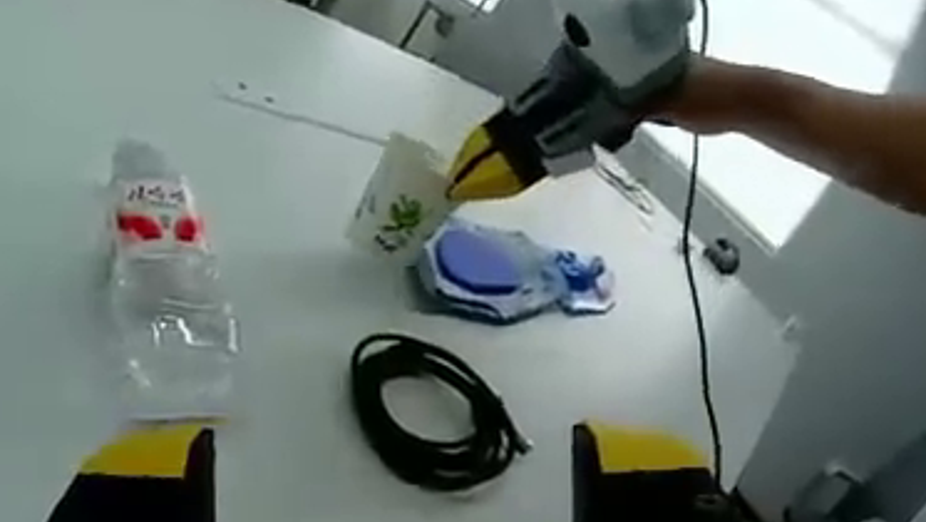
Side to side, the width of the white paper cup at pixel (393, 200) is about 56 millimetres.
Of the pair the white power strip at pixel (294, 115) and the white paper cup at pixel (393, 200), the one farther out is the white power strip.
